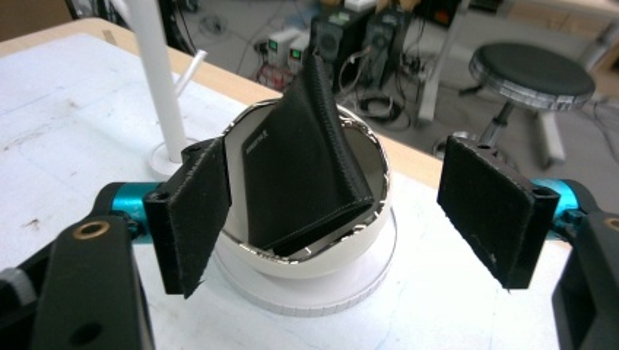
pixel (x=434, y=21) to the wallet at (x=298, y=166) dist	272.9 centimetres
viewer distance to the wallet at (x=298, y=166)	20.0 centimetres
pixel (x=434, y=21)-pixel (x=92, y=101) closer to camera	pixel (x=92, y=101)
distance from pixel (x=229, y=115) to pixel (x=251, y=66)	153.8 centimetres
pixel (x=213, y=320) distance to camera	22.6 centimetres
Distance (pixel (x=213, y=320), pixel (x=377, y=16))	163.0 centimetres
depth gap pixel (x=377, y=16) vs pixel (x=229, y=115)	114.9 centimetres
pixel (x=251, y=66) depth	181.2 centimetres
